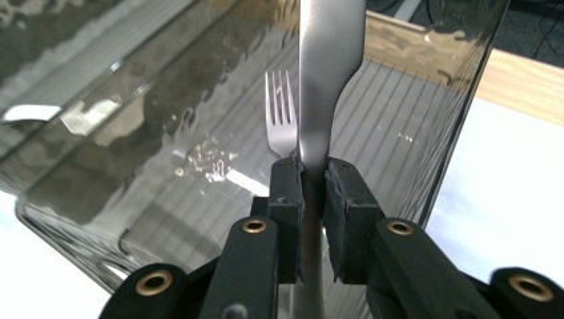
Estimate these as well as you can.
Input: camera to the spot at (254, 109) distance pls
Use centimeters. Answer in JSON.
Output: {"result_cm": 23.6}
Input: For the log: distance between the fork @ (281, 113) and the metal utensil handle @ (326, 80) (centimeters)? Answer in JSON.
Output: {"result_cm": 14.1}
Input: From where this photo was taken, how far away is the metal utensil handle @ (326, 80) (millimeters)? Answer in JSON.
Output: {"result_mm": 91}
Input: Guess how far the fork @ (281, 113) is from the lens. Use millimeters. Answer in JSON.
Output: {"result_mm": 230}
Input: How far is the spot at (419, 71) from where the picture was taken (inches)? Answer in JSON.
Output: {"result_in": 9.7}
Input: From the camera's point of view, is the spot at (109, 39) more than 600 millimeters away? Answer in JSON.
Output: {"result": false}
